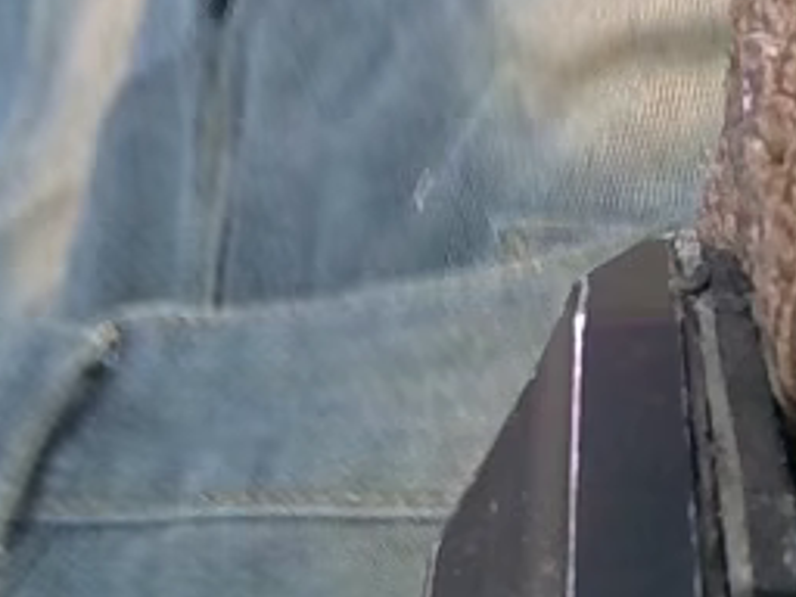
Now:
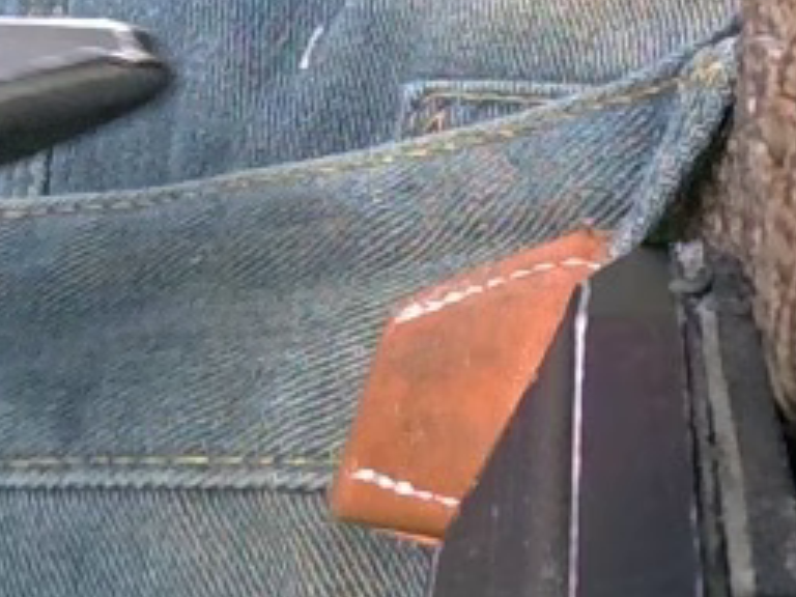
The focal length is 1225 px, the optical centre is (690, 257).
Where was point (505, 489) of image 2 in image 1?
on the gripper
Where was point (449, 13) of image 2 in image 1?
[527, 166]
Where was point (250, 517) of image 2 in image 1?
[386, 539]
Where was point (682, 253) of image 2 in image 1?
on the gripper
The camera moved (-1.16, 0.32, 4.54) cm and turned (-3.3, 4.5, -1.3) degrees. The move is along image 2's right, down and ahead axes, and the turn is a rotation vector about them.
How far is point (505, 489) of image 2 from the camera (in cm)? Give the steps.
Same point in image 1: it moves with the camera, so can't triangulate
Depth by eye ≈ 6.8 cm
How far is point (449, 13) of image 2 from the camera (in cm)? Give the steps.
Same point in image 1: (527, 166)
Lens distortion: small
With the camera's turn undone = (527, 166) rotated by (3.3, -4.5, 1.3) degrees = (429, 88)
Parallax in y = 88 - 13 = 75 px
Pixels from centre = 88 - 257 = -169 px
Depth = (focal length × move down - pixels from centre × move ahead) / parallax = (1225 × 0.32 - (-169) × 4.54) / 75 = (392 - (-767.26)) / 75 = 1159.26 / 75 = 15.5 cm
